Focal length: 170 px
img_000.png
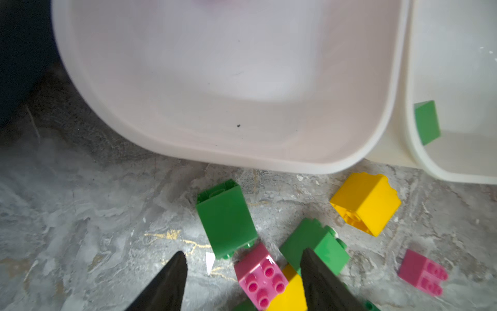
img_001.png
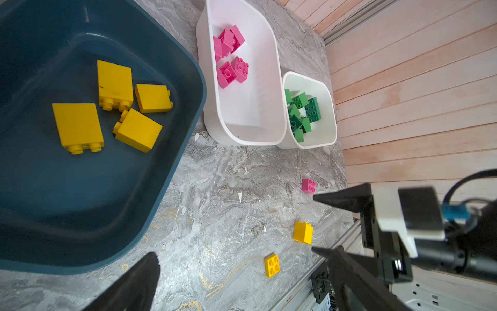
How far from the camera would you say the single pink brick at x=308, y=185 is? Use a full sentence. In camera coordinates, the single pink brick at x=308, y=185 has a depth of 46.4 cm.
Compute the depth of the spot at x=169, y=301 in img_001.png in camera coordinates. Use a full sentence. The camera sees the spot at x=169, y=301 in img_001.png at a depth of 23.8 cm.
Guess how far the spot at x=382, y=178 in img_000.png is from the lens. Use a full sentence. The picture puts the spot at x=382, y=178 in img_000.png at a depth of 14.7 cm.
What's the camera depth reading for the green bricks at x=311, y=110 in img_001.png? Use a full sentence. The camera is separated from the green bricks at x=311, y=110 in img_001.png by 51.6 cm.
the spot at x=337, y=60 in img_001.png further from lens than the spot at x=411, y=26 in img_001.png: Yes.
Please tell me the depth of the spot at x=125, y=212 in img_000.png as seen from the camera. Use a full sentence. The depth of the spot at x=125, y=212 in img_000.png is 13.0 cm.
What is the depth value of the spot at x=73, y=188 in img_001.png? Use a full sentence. Measured from the camera, the spot at x=73, y=188 in img_001.png is 18.8 cm away.
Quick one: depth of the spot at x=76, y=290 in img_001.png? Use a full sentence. The camera sees the spot at x=76, y=290 in img_001.png at a depth of 18.3 cm.
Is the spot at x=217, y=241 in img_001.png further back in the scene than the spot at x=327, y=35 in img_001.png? No.
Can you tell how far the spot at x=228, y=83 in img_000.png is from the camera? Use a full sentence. Measured from the camera, the spot at x=228, y=83 in img_000.png is 14.1 cm away.
